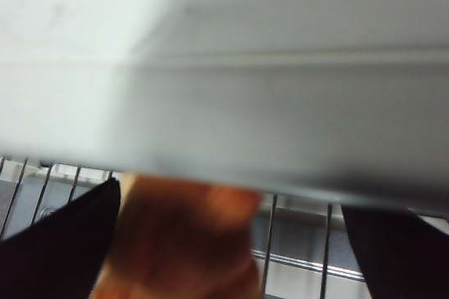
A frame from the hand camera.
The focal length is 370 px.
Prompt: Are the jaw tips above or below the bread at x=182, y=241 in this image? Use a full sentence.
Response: In the image, the jaw tips are above the bread at x=182, y=241.

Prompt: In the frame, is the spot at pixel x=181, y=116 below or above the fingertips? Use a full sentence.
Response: The spot at pixel x=181, y=116 appears above the fingertips in the frame.

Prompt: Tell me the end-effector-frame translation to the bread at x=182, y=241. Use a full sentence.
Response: Your fingertips get to the bread at x=182, y=241 if you move the hand 0.016 m to the left, 0.012 m down and 0.011 m back.

